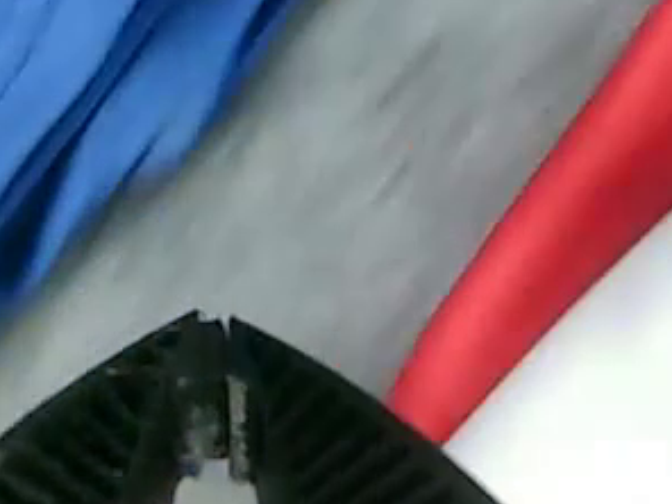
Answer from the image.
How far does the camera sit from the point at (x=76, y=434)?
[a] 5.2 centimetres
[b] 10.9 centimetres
[b] 10.9 centimetres
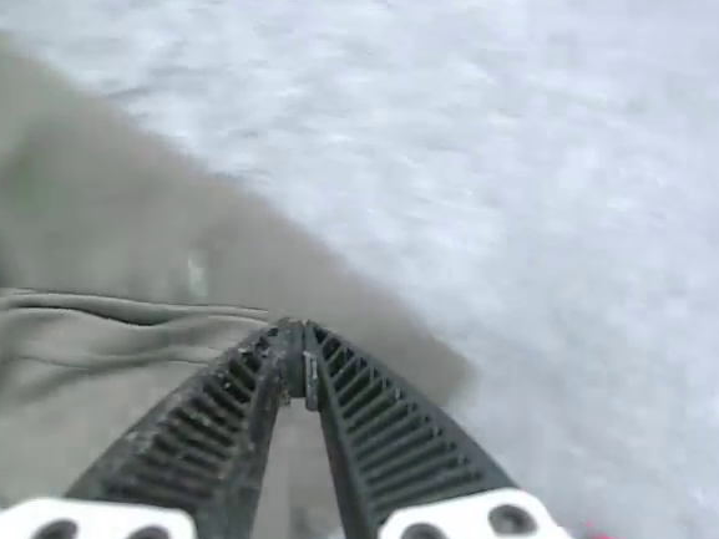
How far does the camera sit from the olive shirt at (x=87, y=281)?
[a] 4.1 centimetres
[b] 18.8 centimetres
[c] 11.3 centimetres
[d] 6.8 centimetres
[b] 18.8 centimetres
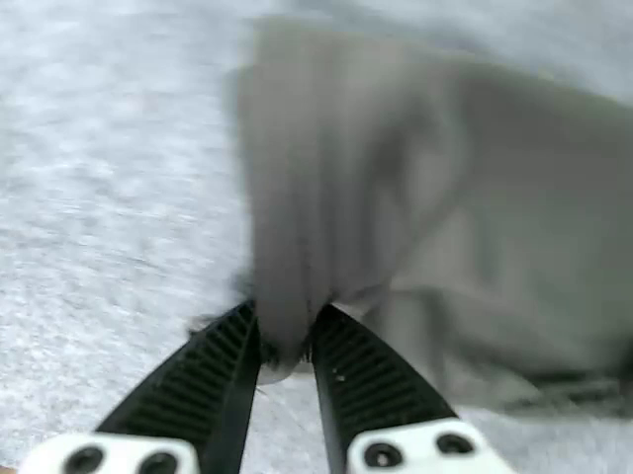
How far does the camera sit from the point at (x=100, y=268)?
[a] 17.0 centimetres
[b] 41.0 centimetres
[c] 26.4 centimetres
[a] 17.0 centimetres
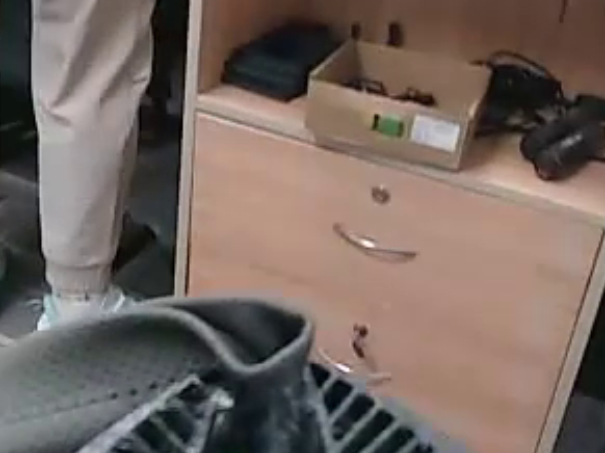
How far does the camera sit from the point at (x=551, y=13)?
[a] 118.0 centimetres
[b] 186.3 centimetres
[a] 118.0 centimetres
